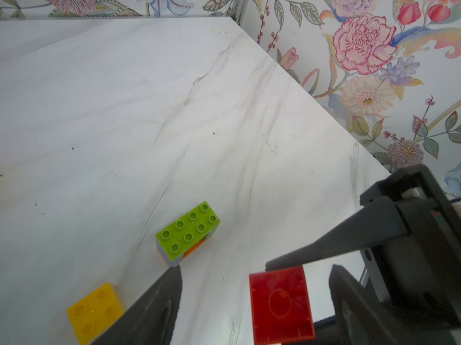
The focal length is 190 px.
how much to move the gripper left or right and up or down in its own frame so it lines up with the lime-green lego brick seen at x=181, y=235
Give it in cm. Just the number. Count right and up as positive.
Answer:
(-8, -7)
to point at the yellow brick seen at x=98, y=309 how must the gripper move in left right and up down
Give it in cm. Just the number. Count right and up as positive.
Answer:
(-14, -9)
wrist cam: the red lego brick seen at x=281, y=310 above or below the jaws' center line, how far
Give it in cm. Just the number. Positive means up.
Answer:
-2
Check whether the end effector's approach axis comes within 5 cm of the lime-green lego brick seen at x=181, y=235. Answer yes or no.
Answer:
No
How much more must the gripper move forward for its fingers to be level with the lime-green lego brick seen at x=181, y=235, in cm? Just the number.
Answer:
9
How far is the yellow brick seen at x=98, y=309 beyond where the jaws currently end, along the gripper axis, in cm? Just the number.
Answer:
4
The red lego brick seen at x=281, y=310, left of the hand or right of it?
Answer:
right
